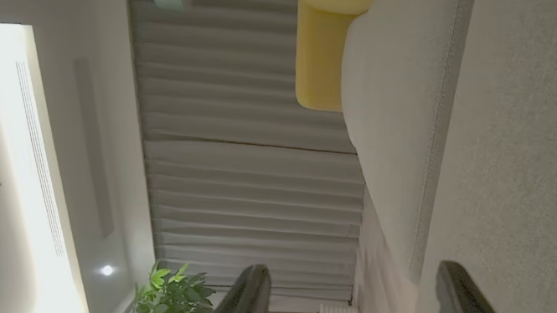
the spot at 134,143 depth (meters) = 4.08
the stitched back cushion near 397,118 depth (meters) = 0.72
camera-to-spot at 388,13 distance (meters) = 1.01
the spot at 64,4 depth (from camera) (meters) = 3.54
spatial distance the spot at 139,162 to the stitched back cushion near 397,118 (meters) = 3.69
